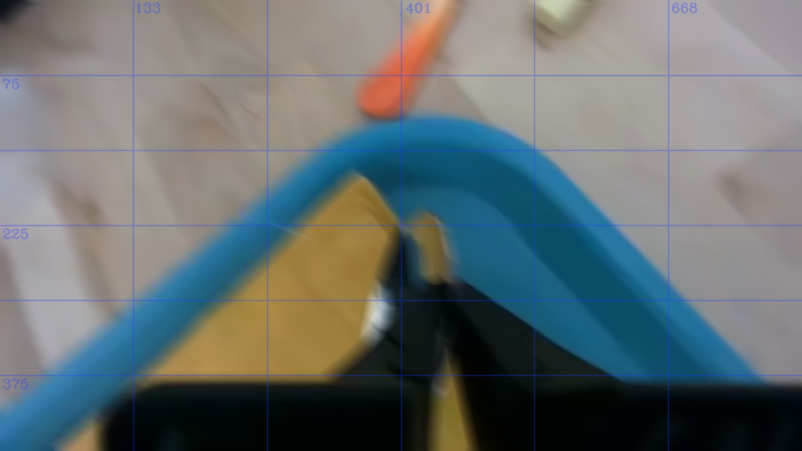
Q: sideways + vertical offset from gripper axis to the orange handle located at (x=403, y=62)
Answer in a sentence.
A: To center the orange handle located at (x=403, y=62) on the tool axis, the gripper moves 0.4 inches left and 2.4 inches up.
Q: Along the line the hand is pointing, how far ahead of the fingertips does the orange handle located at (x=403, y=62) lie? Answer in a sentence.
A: In the gripper's forward direction, the gap from the tips to the orange handle located at (x=403, y=62) measures 4.0 inches.
